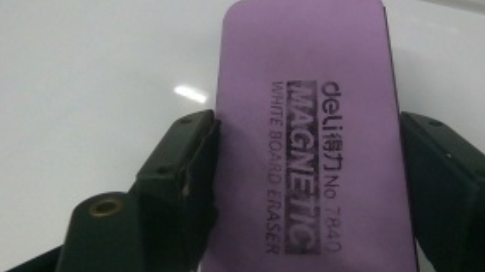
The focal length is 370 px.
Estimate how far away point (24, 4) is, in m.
0.205
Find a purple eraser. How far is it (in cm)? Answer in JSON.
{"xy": [311, 264], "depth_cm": 7.9}
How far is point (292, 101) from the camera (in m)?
0.092
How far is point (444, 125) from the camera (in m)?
0.086
